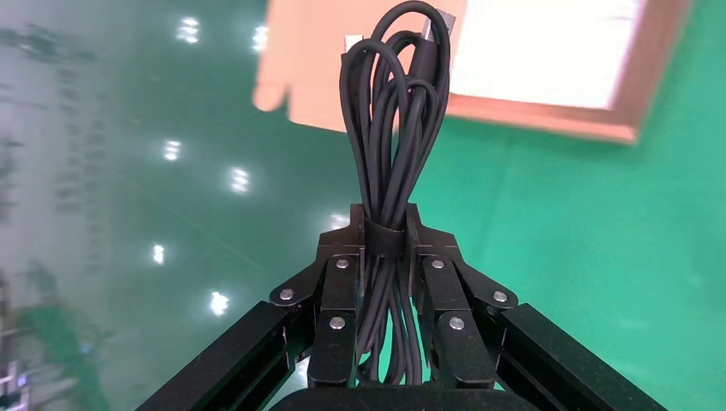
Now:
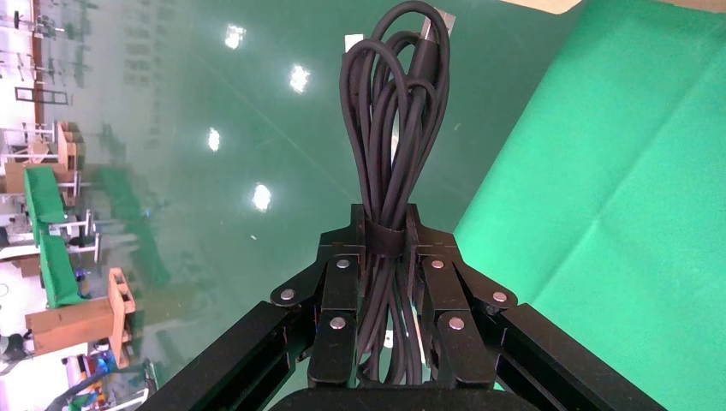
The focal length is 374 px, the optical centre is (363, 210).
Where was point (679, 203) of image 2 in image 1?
[532, 280]
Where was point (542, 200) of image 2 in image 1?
hidden
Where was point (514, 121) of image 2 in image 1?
hidden
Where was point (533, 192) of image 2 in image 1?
hidden
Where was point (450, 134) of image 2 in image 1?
hidden
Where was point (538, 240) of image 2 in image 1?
hidden
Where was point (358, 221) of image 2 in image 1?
on the gripper
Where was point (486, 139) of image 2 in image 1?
hidden
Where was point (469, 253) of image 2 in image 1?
hidden
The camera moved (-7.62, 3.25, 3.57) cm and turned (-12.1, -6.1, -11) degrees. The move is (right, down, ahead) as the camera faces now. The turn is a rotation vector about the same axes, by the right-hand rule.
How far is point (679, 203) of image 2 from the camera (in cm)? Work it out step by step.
Same point in image 1: (532, 280)
Lens distortion: small
Corrected for the turn = (532, 280) rotated by (12.1, 6.1, 11) degrees = (567, 238)
Disparity in x = 567 - 679 = -112 px
Pixels from centre = 567 - 363 = 204 px
Depth = (focal length * move right - pixels from centre * move ahead) / disparity = (374 * (-7.62) - 204 * 3.57) / (-112) = (-2849.88 - 728.28) / (-112) = -3578.16 / (-112) = 31.9 cm
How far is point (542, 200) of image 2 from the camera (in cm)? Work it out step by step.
Same point in image 1: hidden, so can't triangulate
Depth ≈ 38.5 cm
